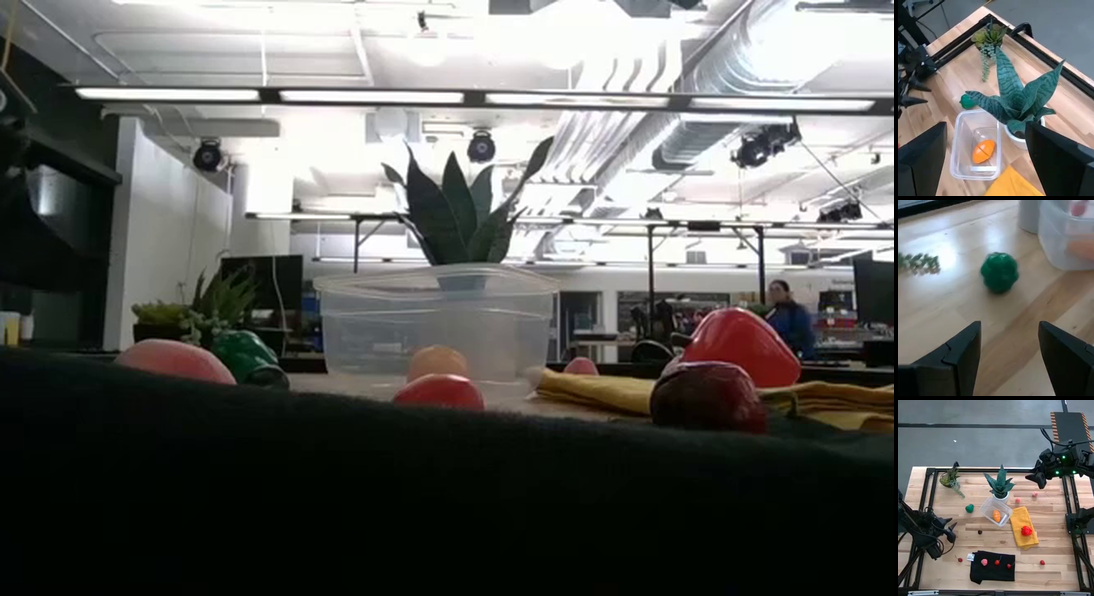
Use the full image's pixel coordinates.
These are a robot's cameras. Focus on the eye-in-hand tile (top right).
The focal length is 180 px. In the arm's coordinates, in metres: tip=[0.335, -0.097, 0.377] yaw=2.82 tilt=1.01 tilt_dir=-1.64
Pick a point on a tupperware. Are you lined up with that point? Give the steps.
Tupperware: pixel (976, 147)
Going straight down, the gripper lands at: (1038, 193)
Offset right in the picture ≈ -0.137 m
Offset up in the picture ≈ 0.117 m
Picture right, in the arm's axes = (cos(yaw), sin(yaw)) = (cos(2.82), sin(2.82)) = (-0.949, 0.316)
Picture up, in the arm's axes = (-sin(yaw), cos(yaw)) = (-0.316, -0.949)
Move = offset right · picture right + offset up · picture up = -0.137 · (-0.949, 0.316) + 0.117 · (-0.316, -0.949) = (0.093, -0.154) m
Goal = tip + move = (0.335, -0.097) + (0.093, -0.154) = (0.428, -0.251) m
Distance to move = √(0.093² + (-0.154)²) = 0.180 m
Lined up (within 0.02 m)? 0.180 ≥ 0.02, so no
